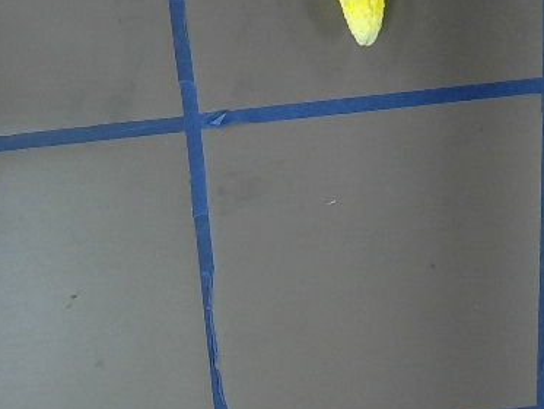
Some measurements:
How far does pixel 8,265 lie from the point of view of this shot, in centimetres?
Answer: Roughly 44.5 centimetres from the viewpoint.
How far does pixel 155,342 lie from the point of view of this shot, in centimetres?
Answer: Roughly 46.8 centimetres from the viewpoint.
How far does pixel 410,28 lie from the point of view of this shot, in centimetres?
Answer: Roughly 44.3 centimetres from the viewpoint.
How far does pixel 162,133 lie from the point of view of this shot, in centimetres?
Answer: Roughly 43.9 centimetres from the viewpoint.
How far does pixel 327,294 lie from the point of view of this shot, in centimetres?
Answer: Roughly 47.5 centimetres from the viewpoint.
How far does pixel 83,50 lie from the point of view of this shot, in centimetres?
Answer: Roughly 42.2 centimetres from the viewpoint.
